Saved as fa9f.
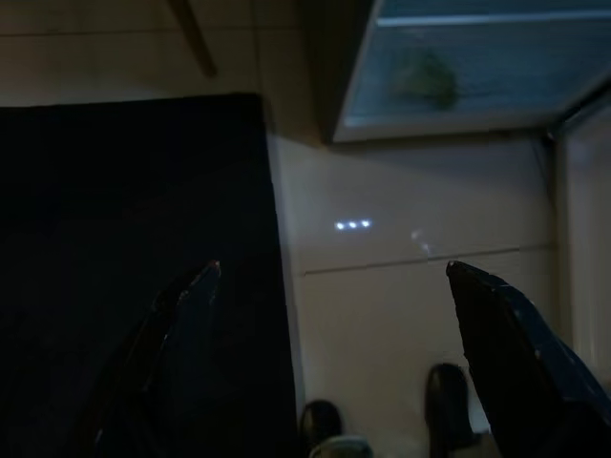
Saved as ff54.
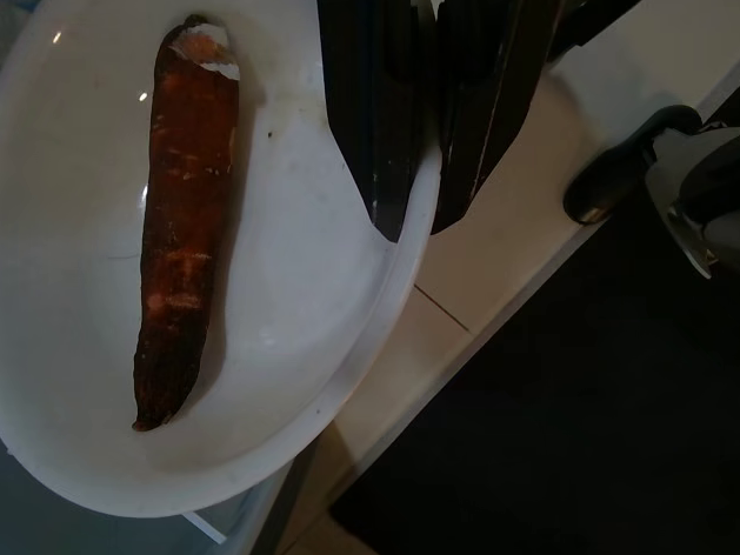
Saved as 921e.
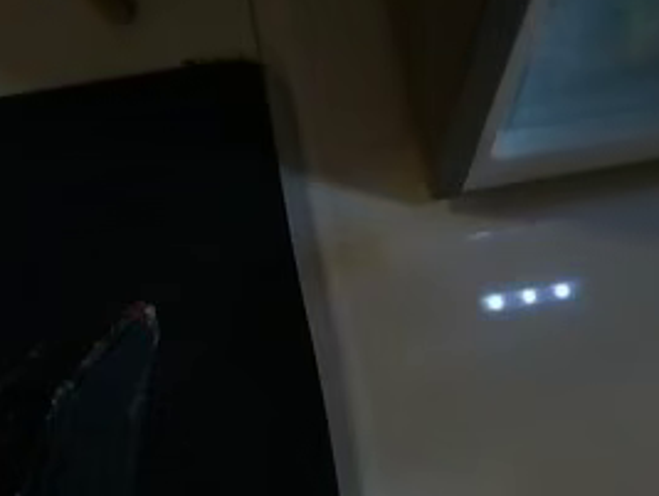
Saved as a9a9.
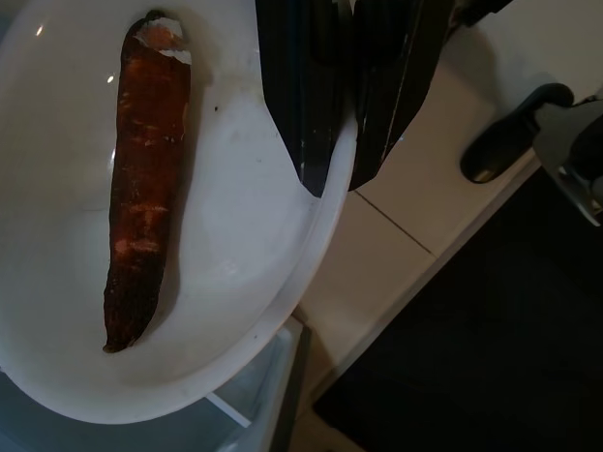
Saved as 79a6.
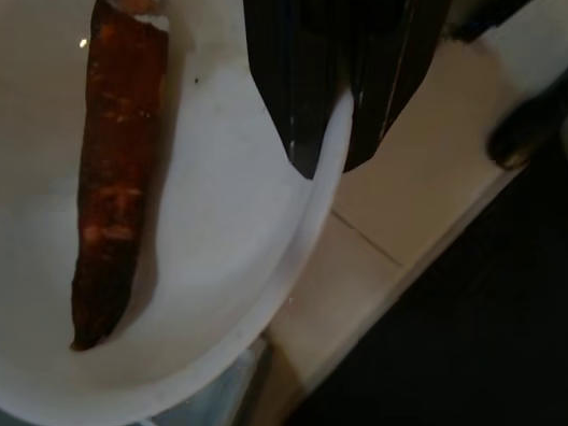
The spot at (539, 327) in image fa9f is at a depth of 8 cm.
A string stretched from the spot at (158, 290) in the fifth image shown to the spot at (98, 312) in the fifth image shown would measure 2 cm.
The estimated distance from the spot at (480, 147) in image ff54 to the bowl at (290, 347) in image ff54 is 8 cm.
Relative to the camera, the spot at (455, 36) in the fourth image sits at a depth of 61 cm.
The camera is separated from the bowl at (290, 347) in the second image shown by 13 cm.
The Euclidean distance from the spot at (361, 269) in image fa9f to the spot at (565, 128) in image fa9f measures 50 cm.
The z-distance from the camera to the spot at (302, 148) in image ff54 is 14 cm.
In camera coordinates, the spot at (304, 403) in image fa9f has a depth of 65 cm.
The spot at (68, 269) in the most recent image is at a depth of 15 cm.
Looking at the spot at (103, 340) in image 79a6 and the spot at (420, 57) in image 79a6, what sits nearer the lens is the spot at (420, 57) in image 79a6.
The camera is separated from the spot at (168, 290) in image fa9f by 9 cm.
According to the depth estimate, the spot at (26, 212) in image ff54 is 15 cm from the camera.
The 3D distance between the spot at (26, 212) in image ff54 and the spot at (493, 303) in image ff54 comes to 62 cm.
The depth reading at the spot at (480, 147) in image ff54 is 7 cm.
